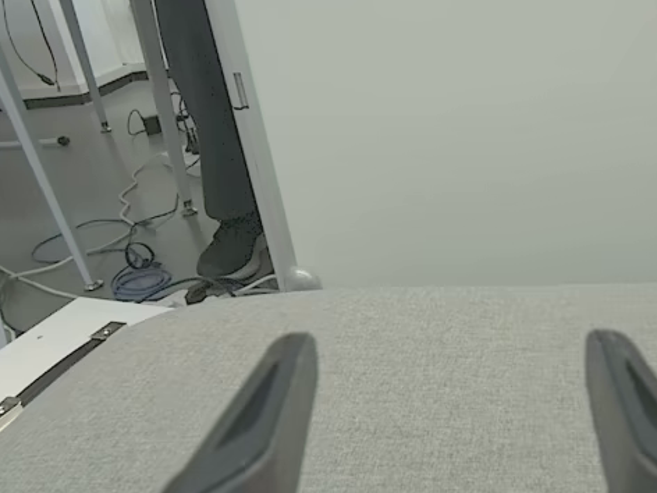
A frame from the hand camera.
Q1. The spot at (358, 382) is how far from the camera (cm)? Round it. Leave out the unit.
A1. 36

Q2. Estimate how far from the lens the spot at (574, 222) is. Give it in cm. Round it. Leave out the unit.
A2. 64

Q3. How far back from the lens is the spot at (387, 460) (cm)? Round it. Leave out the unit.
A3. 30

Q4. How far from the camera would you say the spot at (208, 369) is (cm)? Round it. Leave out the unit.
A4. 41

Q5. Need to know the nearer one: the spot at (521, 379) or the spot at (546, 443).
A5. spot at (546, 443)

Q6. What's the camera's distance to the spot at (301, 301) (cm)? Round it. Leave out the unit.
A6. 48

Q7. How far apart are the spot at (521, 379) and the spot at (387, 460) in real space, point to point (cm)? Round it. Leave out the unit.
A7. 8

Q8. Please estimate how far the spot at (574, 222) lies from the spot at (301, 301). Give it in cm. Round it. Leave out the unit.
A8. 31

